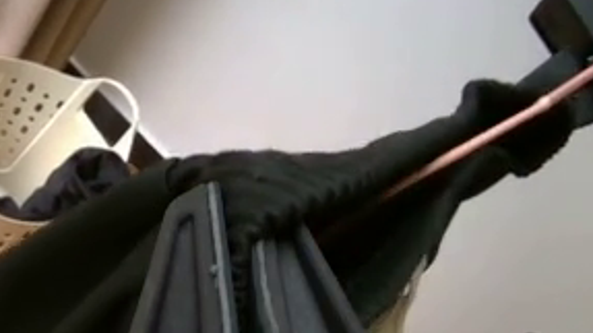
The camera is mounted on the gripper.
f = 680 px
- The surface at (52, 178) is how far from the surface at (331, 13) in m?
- Approx. 0.69 meters.
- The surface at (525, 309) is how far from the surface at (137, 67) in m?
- Approx. 1.11 meters.
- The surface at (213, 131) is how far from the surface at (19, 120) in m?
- Approx. 0.54 meters.
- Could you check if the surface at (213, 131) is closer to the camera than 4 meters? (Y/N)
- Y.
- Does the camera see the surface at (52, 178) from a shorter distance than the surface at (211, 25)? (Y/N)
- Y.
